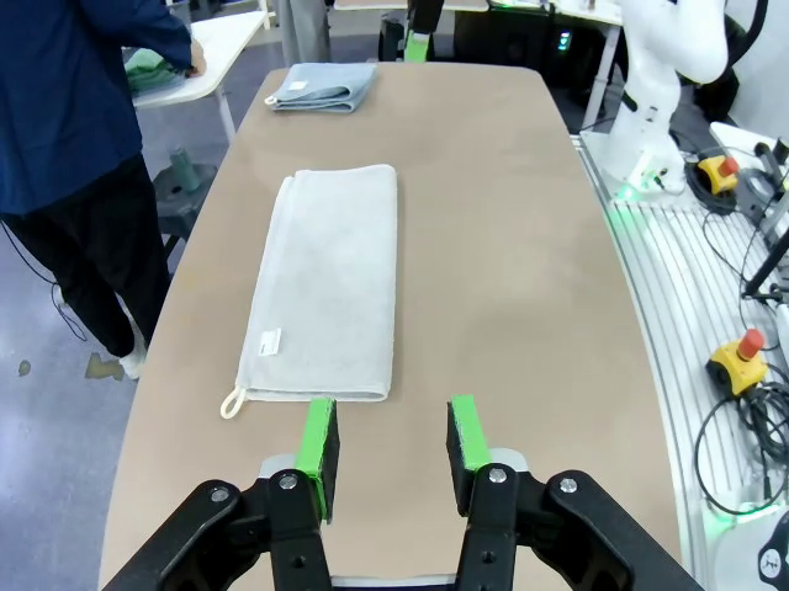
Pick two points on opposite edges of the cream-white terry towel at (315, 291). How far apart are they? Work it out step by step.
Physical size ≈ 17.1 cm
Endpoints: (255, 289), (395, 295)
Apparent size = √((395 − 255)² + (295 − 289)²) = 140 px
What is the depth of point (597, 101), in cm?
187.5
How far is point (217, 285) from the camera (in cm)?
54.0
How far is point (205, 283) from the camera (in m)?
0.54
